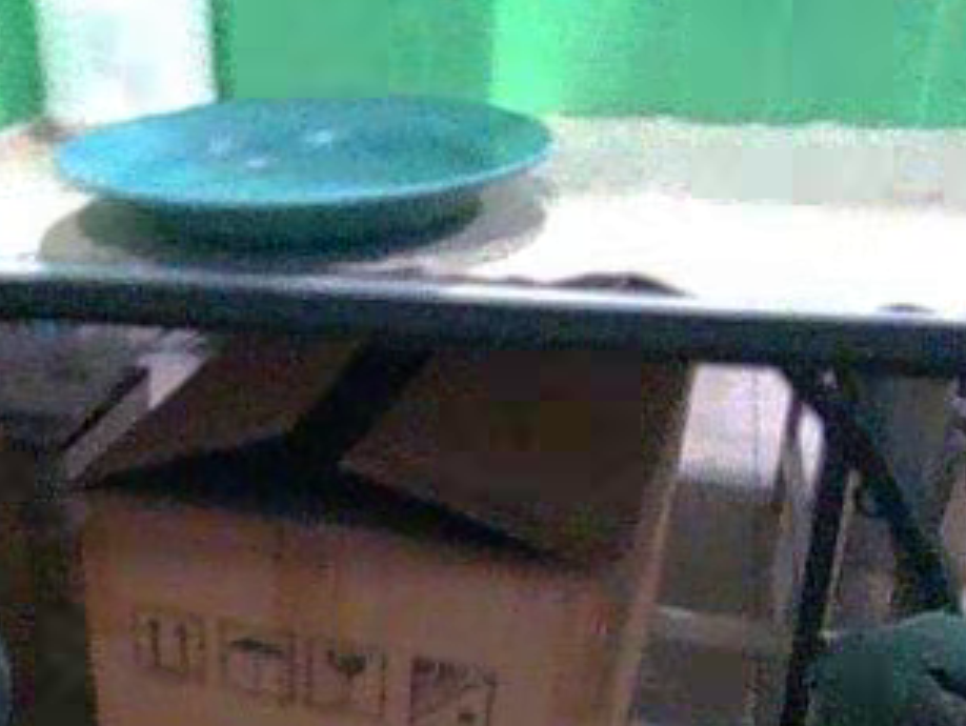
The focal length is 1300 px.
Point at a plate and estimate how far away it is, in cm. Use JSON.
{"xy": [304, 156], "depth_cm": 68.0}
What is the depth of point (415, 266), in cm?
53.5
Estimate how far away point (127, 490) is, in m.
0.766
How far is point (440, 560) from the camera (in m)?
0.707
